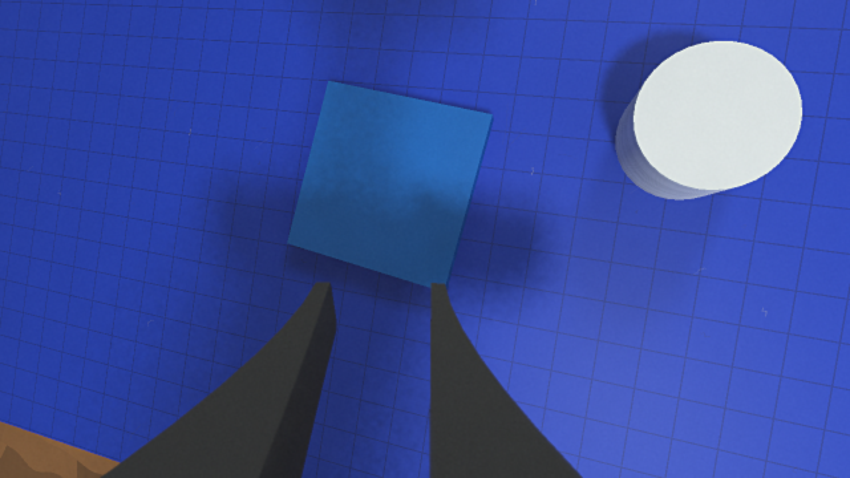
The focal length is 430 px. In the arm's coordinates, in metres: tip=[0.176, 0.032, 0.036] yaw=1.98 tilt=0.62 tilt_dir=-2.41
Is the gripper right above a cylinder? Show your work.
Cylinder: pixel (709, 121)
Where the gripper would land, going straight down: (434, 283)
Offset right in the picture ~ 0.095 m
Offset up in the picture ~ 0.057 m
Picture right, in the arm's axes = (cos(yaw), sin(yaw)) = (cos(1.98), sin(1.98)) = (-0.398, 0.917)
Picture up, in the arm's axes = (-sin(yaw), cos(yaw)) = (-0.917, -0.398)
Move = offset right * picture right + offset up * picture up = 0.095 * (-0.398, 0.917) + 0.057 * (-0.917, -0.398) = (-0.090, 0.064) m
Target = tip + move = (0.176, 0.032) + (-0.090, 0.064) = (0.086, 0.096) m
Length of the move = sqrt((-0.090)**2 + 0.064**2) = 0.110 m
Lined up (within 0.02 m)? 0.110 >= 0.02, so no
